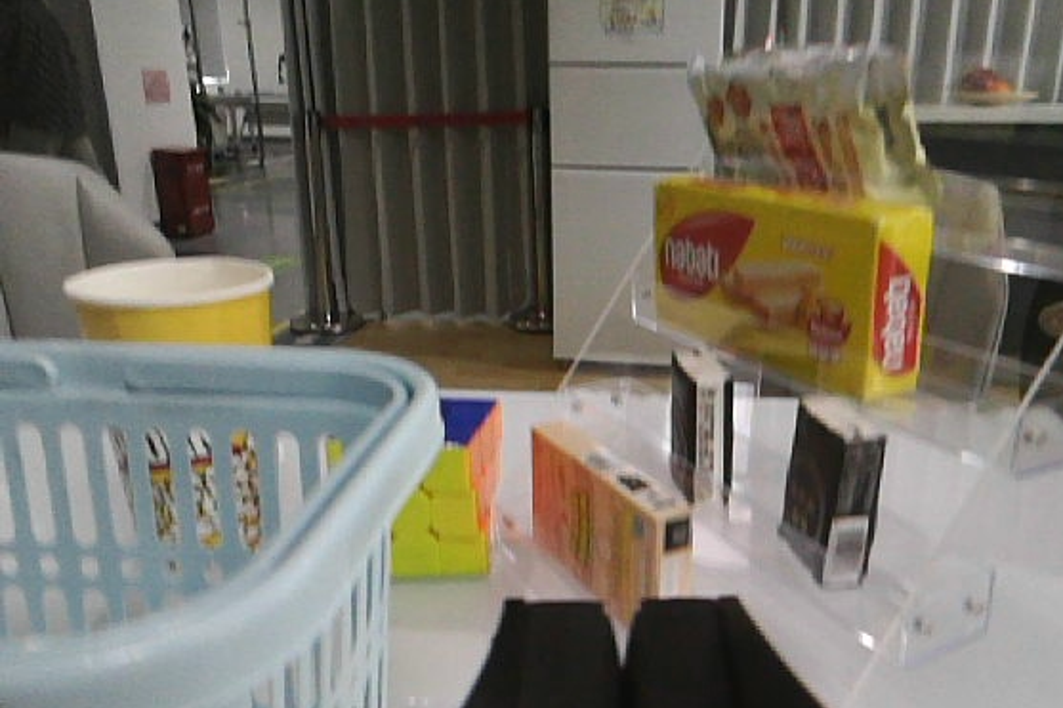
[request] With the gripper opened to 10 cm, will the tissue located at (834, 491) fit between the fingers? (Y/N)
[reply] Y
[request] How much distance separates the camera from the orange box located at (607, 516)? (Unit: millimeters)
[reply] 537 mm, roughly.
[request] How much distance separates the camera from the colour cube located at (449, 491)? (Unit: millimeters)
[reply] Around 576 mm.
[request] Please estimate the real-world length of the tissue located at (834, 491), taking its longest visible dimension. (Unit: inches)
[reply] It's 3.2 in long.
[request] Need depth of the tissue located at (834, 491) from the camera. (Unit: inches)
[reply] Maybe 17.0 in.
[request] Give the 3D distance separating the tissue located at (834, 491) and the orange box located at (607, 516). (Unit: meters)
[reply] That's roughly 0.150 m.
